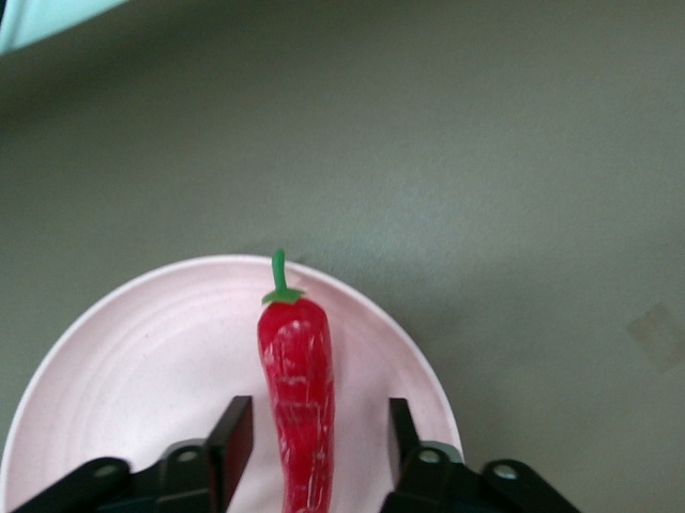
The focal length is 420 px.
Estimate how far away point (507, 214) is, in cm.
20.7
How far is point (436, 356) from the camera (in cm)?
20.2
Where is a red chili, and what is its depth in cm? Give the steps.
Location: (297, 397)
Endpoints: (267, 384), (333, 379)
Span in the image = sqrt((333 - 267)^2 + (384 - 379)^2) = 66 px
Real span ≈ 2.8 cm
Depth = focal length * real span / span in the image = 420 * 2.8 / 66 = 17.8 cm
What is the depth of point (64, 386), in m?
0.192
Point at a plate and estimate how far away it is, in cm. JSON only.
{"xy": [140, 374], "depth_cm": 20.2}
